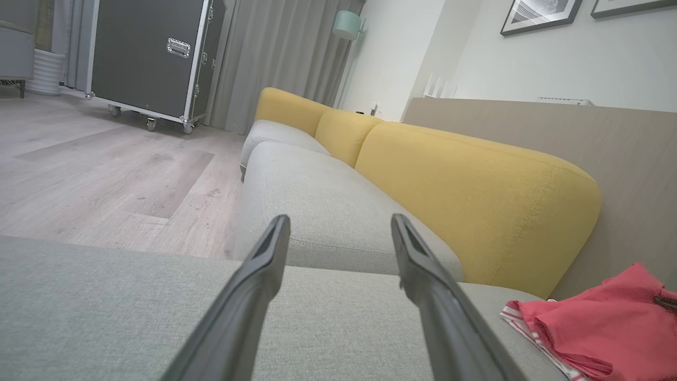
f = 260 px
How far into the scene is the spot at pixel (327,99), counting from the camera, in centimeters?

~350.3 cm

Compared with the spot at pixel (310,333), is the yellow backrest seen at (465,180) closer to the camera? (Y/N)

N

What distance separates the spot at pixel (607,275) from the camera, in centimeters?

~68.0 cm

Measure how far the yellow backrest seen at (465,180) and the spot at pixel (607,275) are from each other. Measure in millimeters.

~463 mm

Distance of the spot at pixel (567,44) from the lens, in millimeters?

~1144 mm

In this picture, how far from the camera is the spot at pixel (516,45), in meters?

~1.395 m

